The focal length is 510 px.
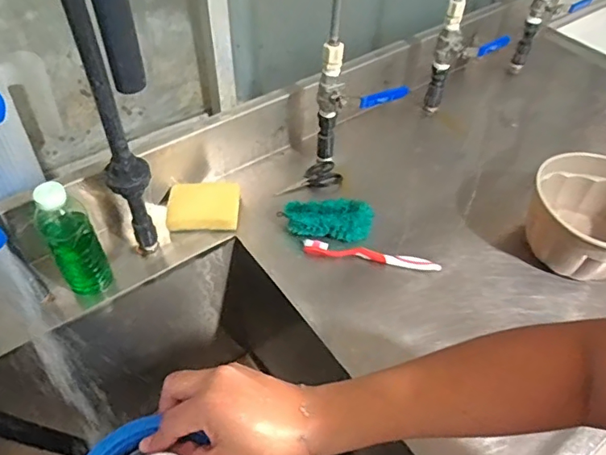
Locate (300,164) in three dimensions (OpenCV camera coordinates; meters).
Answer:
(-0.003, -0.109, 0.877)

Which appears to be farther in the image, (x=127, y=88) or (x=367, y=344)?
(x=367, y=344)

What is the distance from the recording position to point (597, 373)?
0.36 meters

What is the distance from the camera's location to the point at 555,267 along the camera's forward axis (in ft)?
2.30

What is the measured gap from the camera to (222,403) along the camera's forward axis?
0.36m

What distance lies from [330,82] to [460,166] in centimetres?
41.3

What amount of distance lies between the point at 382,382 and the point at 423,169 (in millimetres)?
685

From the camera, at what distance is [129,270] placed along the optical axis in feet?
2.42

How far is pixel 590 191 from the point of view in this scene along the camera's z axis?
2.442ft

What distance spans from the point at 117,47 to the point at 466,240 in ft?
1.91

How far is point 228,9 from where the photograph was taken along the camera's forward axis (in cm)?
73.2

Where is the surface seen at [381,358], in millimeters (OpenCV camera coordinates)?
(95, 158, 616)

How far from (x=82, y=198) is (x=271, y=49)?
0.39 m

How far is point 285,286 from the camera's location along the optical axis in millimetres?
680

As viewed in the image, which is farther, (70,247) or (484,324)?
(484,324)

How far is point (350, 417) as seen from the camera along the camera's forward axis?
37.3 centimetres

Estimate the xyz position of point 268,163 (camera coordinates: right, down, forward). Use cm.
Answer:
(-5.7, -10.6, 84.2)

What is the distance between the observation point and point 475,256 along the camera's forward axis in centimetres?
72.1

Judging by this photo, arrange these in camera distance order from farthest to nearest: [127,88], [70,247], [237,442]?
[70,247] → [237,442] → [127,88]

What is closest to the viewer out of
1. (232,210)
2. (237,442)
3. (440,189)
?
(237,442)

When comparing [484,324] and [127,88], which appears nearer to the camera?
[127,88]

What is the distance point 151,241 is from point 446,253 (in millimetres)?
420

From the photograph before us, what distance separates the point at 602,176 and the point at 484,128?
51.4cm
